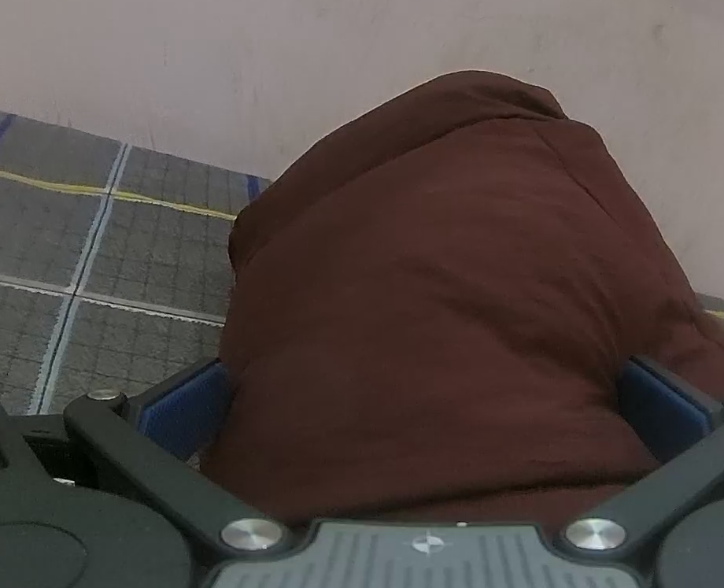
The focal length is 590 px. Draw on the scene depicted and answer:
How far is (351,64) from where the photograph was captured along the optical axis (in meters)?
0.410

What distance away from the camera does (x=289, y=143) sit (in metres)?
0.436

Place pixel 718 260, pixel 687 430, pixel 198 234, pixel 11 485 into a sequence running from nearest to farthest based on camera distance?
pixel 11 485, pixel 687 430, pixel 198 234, pixel 718 260

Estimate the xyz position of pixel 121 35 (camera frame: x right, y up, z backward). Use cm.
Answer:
(-18.1, 18.2, -37.5)

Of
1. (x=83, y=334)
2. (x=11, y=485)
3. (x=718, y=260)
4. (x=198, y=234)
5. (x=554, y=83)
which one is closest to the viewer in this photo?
(x=11, y=485)

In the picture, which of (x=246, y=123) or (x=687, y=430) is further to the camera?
(x=246, y=123)

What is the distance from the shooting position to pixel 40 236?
30.6cm

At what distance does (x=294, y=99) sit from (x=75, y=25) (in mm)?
180

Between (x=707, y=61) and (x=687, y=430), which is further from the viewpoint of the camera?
(x=707, y=61)

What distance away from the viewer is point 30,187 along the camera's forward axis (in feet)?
1.129

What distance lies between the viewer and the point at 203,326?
301 millimetres

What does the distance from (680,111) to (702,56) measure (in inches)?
2.26

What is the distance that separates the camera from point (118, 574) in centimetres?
5.6

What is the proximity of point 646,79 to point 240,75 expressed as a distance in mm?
339

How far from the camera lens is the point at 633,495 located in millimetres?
68

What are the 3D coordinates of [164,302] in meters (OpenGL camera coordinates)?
(-0.106, -0.006, -0.305)

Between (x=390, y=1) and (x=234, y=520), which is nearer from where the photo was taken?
(x=234, y=520)

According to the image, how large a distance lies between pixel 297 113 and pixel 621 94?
0.273m

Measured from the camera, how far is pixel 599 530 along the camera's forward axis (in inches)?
2.46

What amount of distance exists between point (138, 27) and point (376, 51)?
179mm

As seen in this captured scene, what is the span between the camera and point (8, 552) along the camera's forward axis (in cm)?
5.6

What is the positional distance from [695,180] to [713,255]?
0.102 meters

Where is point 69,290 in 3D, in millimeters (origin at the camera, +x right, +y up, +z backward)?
(-154, -1, -282)
